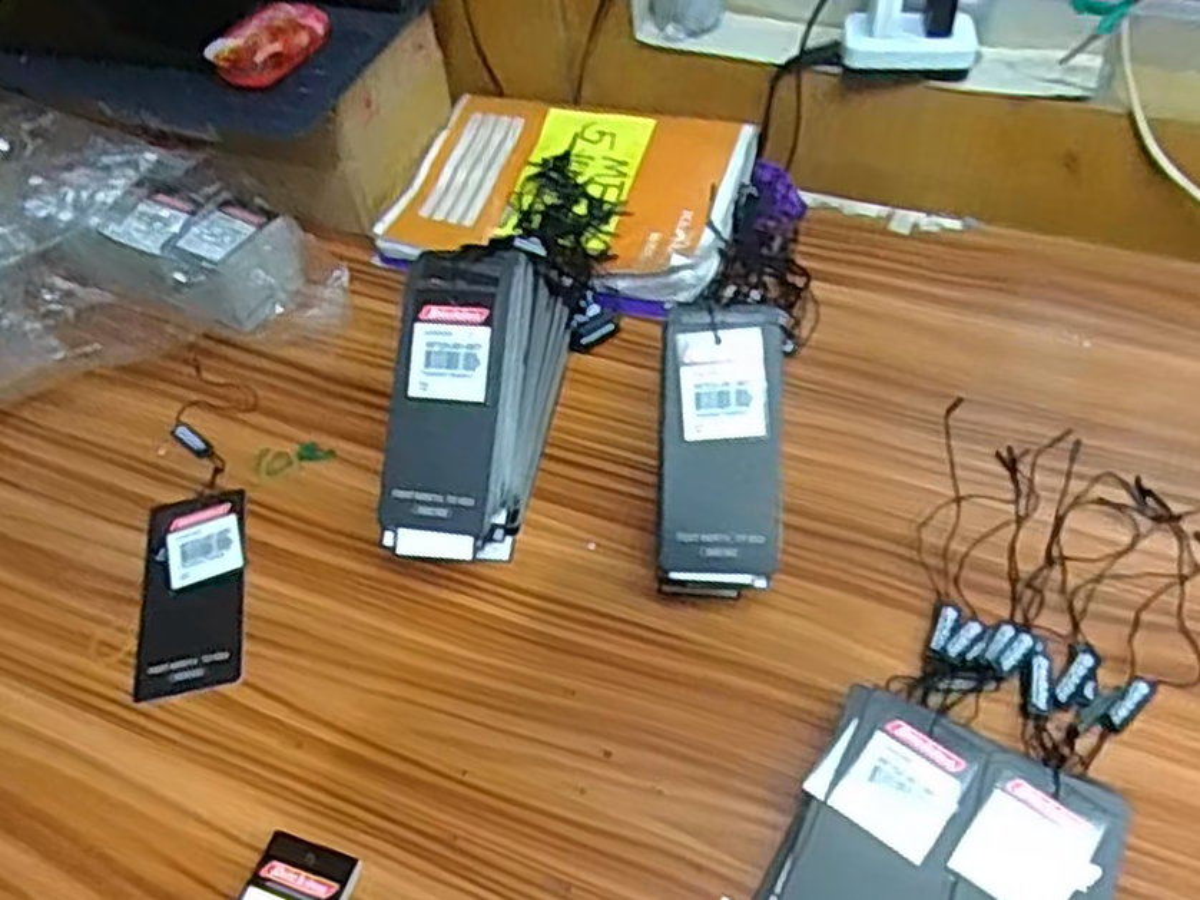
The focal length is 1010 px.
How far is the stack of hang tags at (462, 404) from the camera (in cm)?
47.5
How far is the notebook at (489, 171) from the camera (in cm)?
62.1
